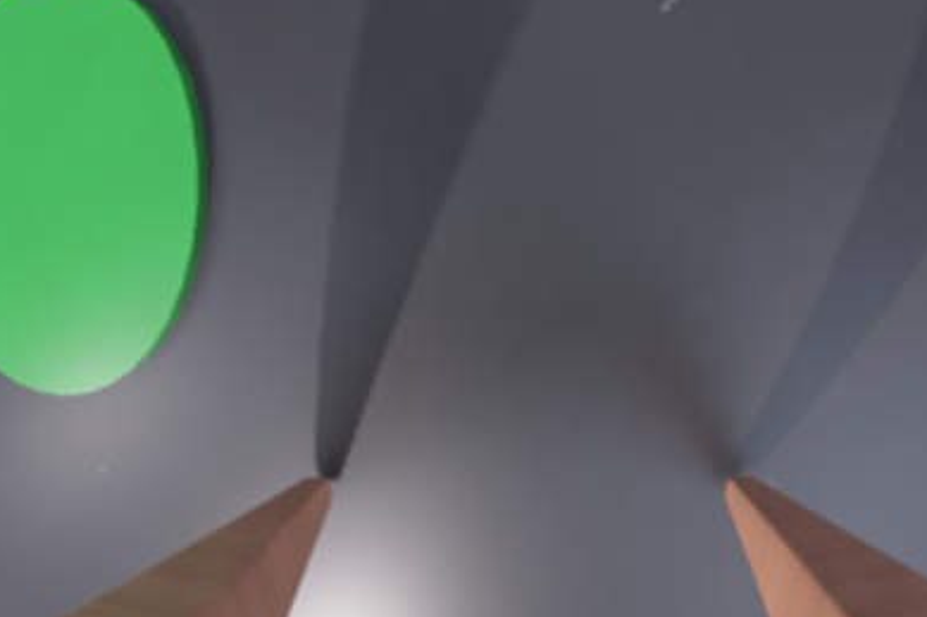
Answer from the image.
**Question:** How far do I need to slide sideways to line up with the coaster at 63,184?
**Answer:** 9.8 centimeters to the left, roughly.

**Question:** Tell me the up/down offset of the coaster at 63,184 relative to the end effector's line of sight in the wrist image.
**Answer:** Offset is 6.6 centimeters up.

**Question:** What's the depth of the coaster at 63,184 in this frame?
**Answer:** That's 9.9 centimeters.

